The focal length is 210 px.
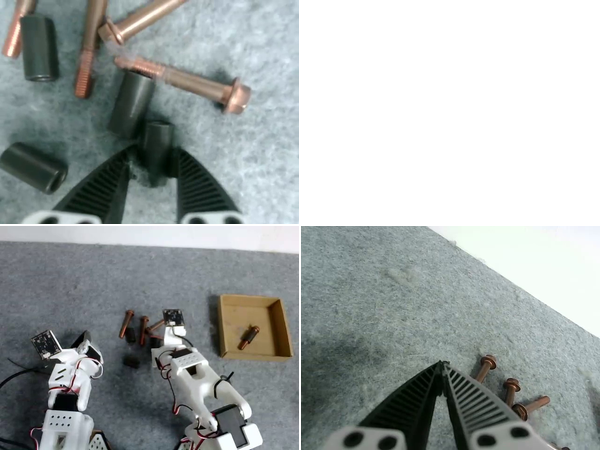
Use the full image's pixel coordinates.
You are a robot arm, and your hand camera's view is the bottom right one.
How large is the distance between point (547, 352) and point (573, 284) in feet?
0.563

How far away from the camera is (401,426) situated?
84mm

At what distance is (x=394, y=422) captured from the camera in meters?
0.085

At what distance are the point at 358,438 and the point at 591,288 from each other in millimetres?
490

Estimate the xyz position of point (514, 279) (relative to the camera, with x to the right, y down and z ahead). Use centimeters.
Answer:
(13.4, -12.3, 43.8)

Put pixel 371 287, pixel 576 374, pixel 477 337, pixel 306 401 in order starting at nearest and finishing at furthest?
pixel 306 401 < pixel 371 287 < pixel 477 337 < pixel 576 374

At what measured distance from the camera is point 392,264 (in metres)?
0.291

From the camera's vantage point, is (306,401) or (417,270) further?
(417,270)

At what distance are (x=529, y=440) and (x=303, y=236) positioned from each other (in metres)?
0.306

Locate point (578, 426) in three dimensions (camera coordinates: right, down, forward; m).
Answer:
(0.175, 0.119, 0.288)

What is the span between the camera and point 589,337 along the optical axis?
48.0cm

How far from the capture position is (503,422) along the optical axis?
0.082 meters

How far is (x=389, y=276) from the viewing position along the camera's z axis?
0.274 metres

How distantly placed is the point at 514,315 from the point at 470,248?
0.162m

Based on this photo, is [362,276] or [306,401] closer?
[306,401]

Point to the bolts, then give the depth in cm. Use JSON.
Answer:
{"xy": [486, 368], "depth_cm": 24.8}

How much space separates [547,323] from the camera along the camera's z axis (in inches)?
16.31

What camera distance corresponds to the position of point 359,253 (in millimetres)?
274
